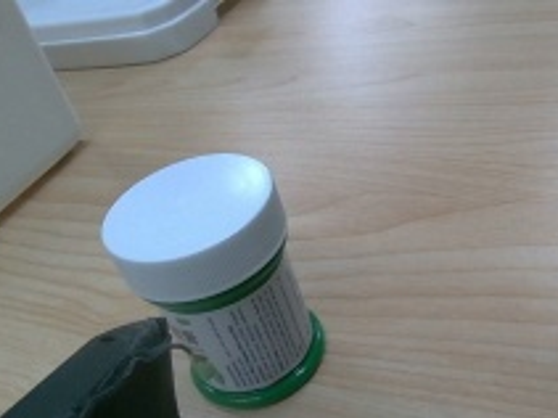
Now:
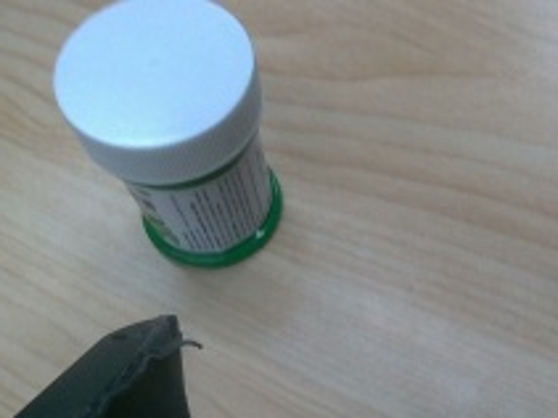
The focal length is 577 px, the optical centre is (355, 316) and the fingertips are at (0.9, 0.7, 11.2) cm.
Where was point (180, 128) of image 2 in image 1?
[209, 237]
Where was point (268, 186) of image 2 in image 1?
[308, 322]
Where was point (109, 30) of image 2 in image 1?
[152, 187]
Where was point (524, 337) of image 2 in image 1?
out of view
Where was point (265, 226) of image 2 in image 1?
[308, 361]
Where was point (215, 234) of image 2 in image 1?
[258, 363]
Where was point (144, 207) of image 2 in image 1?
[188, 348]
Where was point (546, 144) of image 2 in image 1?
out of view
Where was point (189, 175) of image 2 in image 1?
[221, 287]
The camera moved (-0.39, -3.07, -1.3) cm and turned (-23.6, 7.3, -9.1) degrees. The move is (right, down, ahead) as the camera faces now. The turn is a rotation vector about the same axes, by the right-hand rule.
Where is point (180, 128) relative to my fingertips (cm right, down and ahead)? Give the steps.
Match in image 1: (209, 237)
Lens distortion: small
Without the rotation = (209, 237) rotated by (23.6, -7.3, 9.1) degrees = (133, -82)
Disparity in y = -82 - 128 = -210 px
Pixels from centre = -82 - 316 = -398 px
Depth = (focal length * move down - pixels from centre * move ahead) / disparity = (577 * (-3.07) - (-398) * (-1.3)) / (-210) = (-1771.39 - 517.4) / (-210) = -2288.79 / (-210) = 10.9 cm
Right of the camera = (x - centre x) * depth / focal length = (180 - 355) * 10.9 / 577 = -3.3 cm
Down from the camera = (y - centre y) * depth / focal length = (128 - 316) * 10.9 / 577 = -3.6 cm
Offset = (right, down, depth) - fingertips = (-3.3, -3.6, 10.9) - (0.9, 0.7, 11.2) = (-4.2, -4.3, -0.3) cm
Between the fingers? no
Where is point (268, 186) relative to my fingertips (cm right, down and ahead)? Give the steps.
Match in image 1: (308, 322)
Lens distortion: small
Without the rotation = (308, 322) rotated by (23.6, -7.3, 9.1) degrees = (244, 54)
Disparity in y = 54 - 186 = -132 px
Pixels from centre = 54 - 316 = -262 px
Depth = (focal length * move down - pixels from centre * move ahead) / disparity = (577 * (-3.07) - (-262) * (-1.3)) / (-132) = (-1771.39 - 340.6) / (-132) = -2111.99 / (-132) = 16.0 cm
Right of the camera = (x - centre x) * depth / focal length = (268 - 355) * 16.0 / 577 = -2.4 cm
Down from the camera = (y - centre y) * depth / focal length = (186 - 316) * 16.0 / 577 = -3.6 cm
Offset = (right, down, depth) - fingertips = (-2.4, -3.6, 16.0) - (0.9, 0.7, 11.2) = (-3.3, -4.3, 4.8) cm
Between the fingers? no
